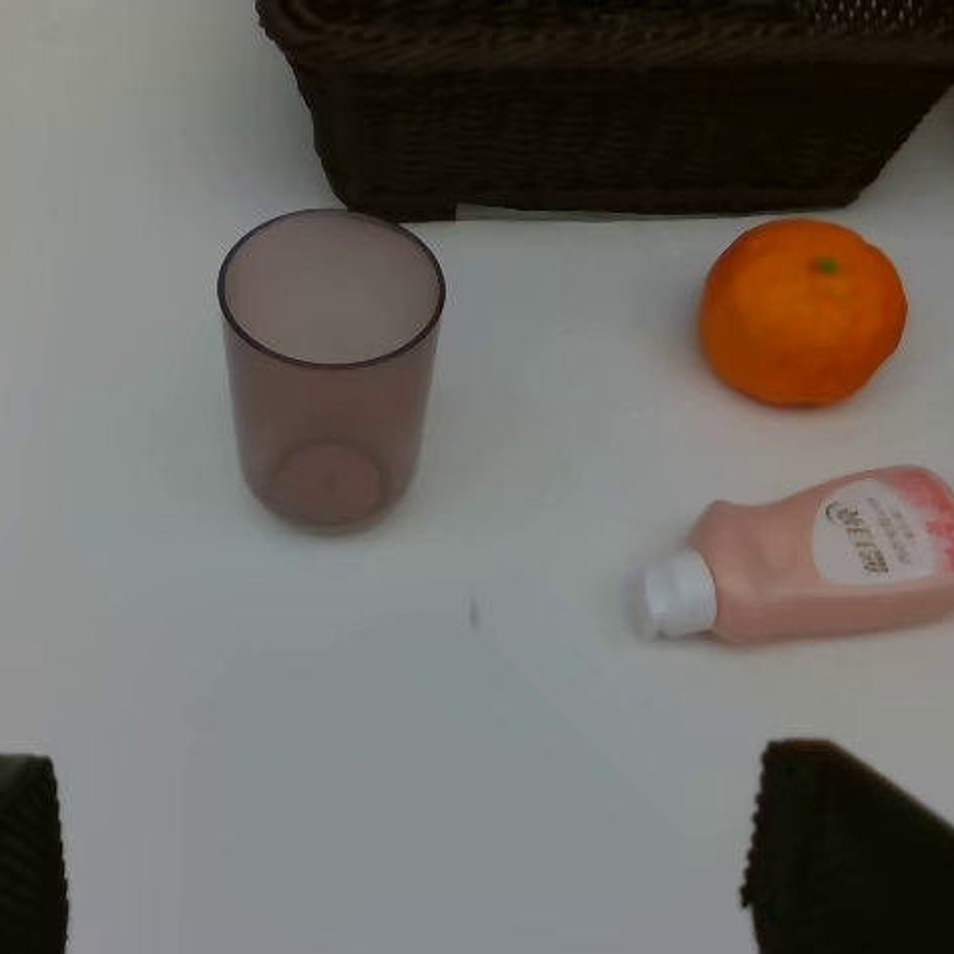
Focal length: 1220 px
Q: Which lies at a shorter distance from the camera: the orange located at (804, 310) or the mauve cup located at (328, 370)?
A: The mauve cup.
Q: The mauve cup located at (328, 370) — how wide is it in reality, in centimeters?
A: About 6.6 centimeters.
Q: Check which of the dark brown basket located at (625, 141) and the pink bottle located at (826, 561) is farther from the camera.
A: The dark brown basket.
